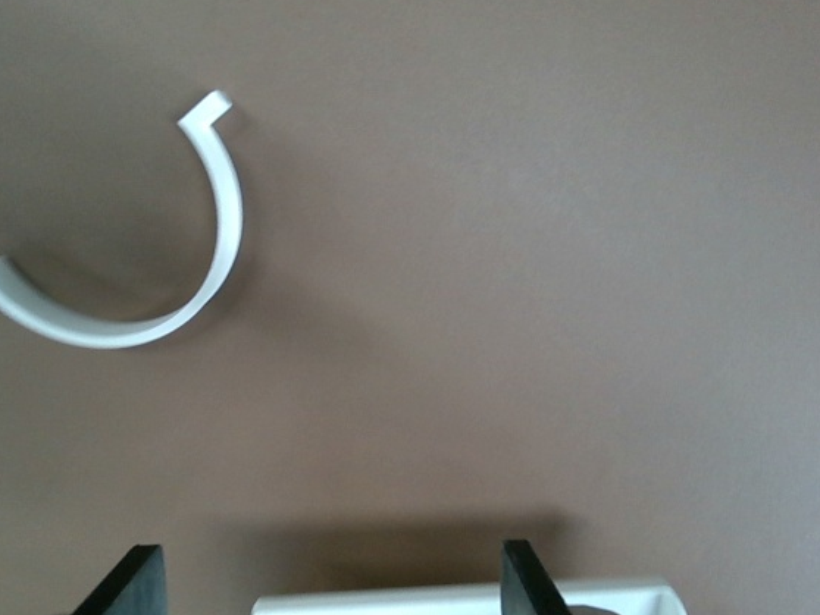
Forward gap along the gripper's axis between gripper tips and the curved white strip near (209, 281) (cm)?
17.8 cm.
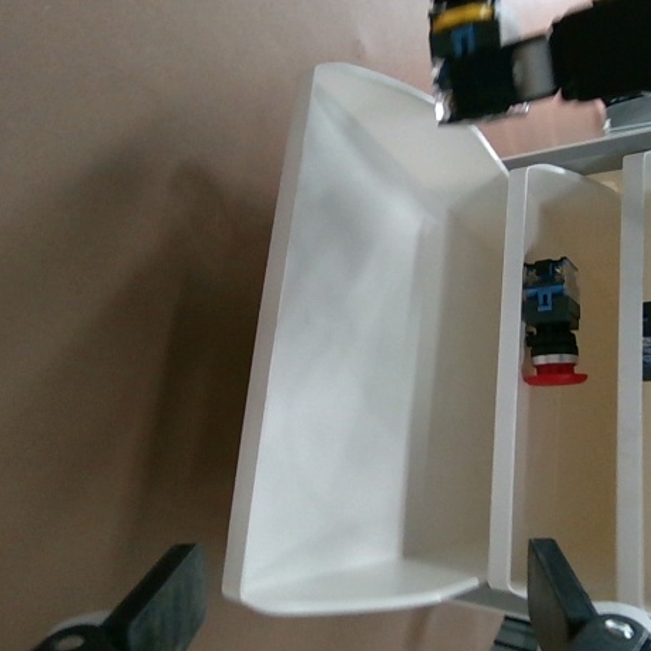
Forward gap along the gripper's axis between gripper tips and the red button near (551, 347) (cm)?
17.7 cm.
